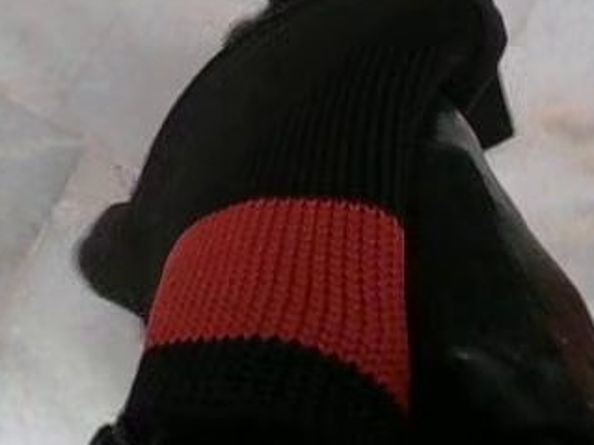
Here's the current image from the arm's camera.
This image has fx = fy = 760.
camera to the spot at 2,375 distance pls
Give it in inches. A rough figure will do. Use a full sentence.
The camera is separated from the spot at 2,375 by 26 in.
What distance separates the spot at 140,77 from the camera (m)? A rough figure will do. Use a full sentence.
The spot at 140,77 sits 0.66 m from the camera.
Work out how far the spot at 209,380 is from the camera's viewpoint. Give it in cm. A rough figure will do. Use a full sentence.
The distance from the camera to the spot at 209,380 is 9 cm.
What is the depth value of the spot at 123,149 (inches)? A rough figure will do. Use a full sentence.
The camera is separated from the spot at 123,149 by 26 in.
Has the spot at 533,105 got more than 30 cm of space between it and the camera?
yes
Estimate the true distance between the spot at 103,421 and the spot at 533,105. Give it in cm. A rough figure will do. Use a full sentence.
The distance separating the spot at 103,421 and the spot at 533,105 is roughly 48 cm.
